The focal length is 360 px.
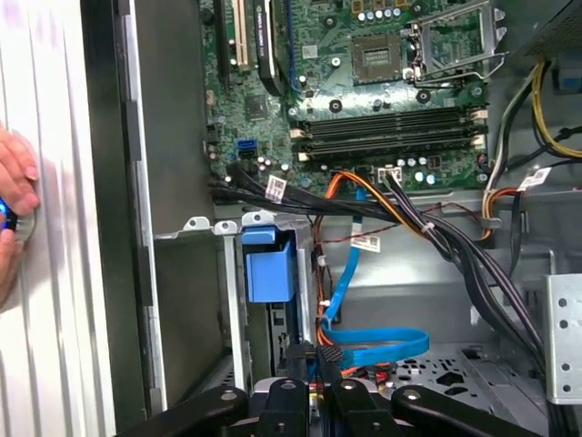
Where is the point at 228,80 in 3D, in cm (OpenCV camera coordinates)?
(-5.5, -13.1, 33.2)

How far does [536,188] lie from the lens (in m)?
0.236

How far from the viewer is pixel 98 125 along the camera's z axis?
184mm

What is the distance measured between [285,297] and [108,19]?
0.553 feet

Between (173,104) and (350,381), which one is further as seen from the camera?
(173,104)

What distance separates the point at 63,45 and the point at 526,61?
1.457ft

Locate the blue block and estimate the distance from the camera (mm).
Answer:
(270,265), 190 mm

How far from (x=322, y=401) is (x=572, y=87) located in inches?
13.15

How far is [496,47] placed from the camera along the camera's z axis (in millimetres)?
275

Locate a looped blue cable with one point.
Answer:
(380, 335)

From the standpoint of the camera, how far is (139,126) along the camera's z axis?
188mm

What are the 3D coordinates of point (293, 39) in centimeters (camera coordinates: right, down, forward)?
(0.4, -16.5, 32.3)

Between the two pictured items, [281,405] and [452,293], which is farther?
[452,293]

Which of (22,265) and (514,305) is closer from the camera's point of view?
(514,305)

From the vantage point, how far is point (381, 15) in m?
0.306

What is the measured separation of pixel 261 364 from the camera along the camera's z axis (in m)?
0.197

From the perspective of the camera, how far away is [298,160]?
1.069ft

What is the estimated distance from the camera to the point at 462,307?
324mm

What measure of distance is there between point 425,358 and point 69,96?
0.444 metres
